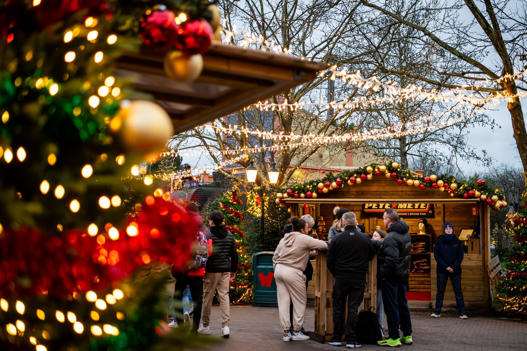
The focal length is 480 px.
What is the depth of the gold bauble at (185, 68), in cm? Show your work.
Edge pixels: (163, 65), (203, 65)
True size ~ 14.8 cm
Apparent size = 203 - 163 = 40 px
Depth = focal length * true size / apparent size = 480 * 14.8 / 40 = 177.6 cm
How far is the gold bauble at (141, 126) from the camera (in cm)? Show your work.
Edge pixels: (110, 129), (173, 129)
True size ~ 19.5 cm
Apparent size = 173 - 110 = 63 px
Depth = focal length * true size / apparent size = 480 * 19.5 / 63 = 148.6 cm
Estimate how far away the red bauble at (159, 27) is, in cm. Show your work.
Edge pixels: (159, 9), (159, 48)
True size ~ 13.6 cm
Apparent size = 48 - 9 = 39 px
Depth = focal length * true size / apparent size = 480 * 13.6 / 39 = 167.4 cm
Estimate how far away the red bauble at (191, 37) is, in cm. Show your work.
Edge pixels: (176, 38), (211, 38)
True size ~ 13.0 cm
Apparent size = 211 - 176 = 35 px
Depth = focal length * true size / apparent size = 480 * 13.0 / 35 = 178.3 cm
